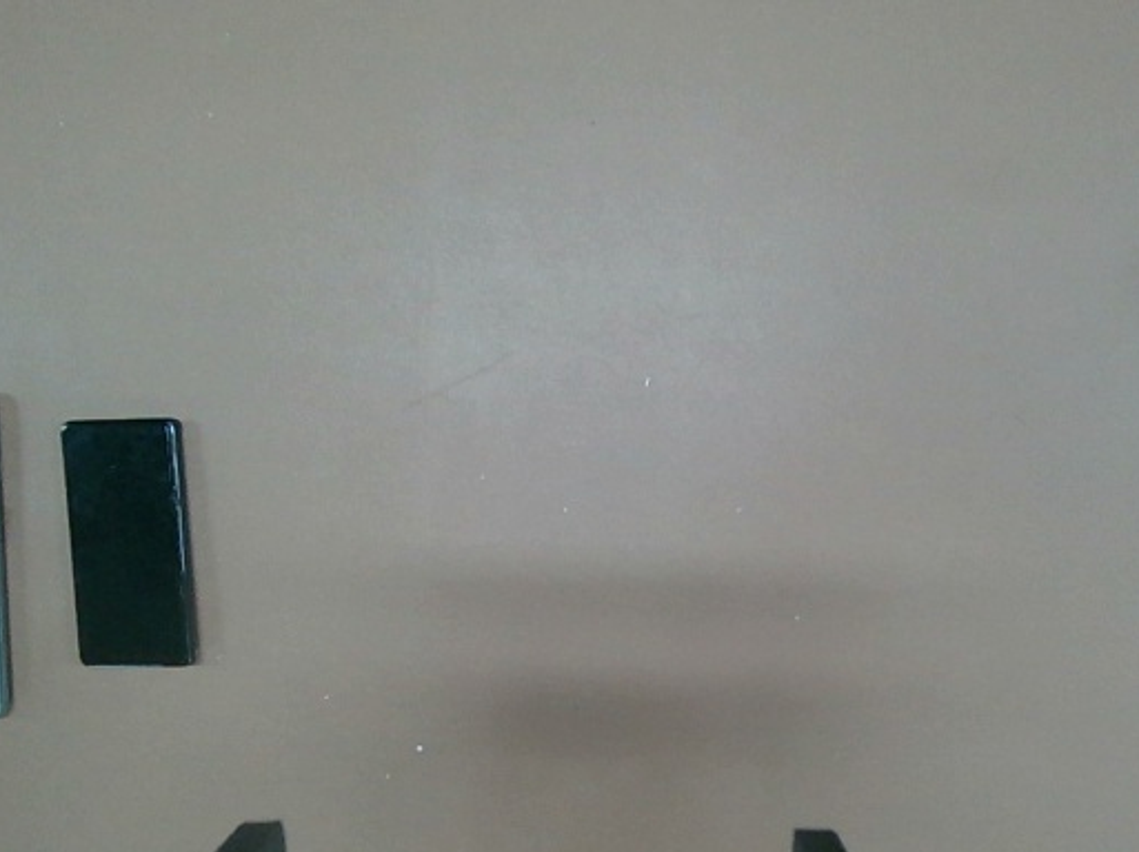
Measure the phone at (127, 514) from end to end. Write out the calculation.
Physical size ≈ 15.5 cm
Opposite edges: (120, 420), (140, 663)
Size in the image = √((140 − 120)² + (663 − 420)²) = 244 px
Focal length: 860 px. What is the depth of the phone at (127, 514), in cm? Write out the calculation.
Distance = focal length × physical size / size in the image = 860 × 15.5 / 244 = 54.6 cm
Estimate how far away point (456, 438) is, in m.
0.54
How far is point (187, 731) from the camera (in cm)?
56.1
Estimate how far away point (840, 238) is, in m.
0.52
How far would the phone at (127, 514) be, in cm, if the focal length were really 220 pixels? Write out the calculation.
Distance = focal length × physical size / size in the image = 220 × 15.5 / 244 = 14.0 cm
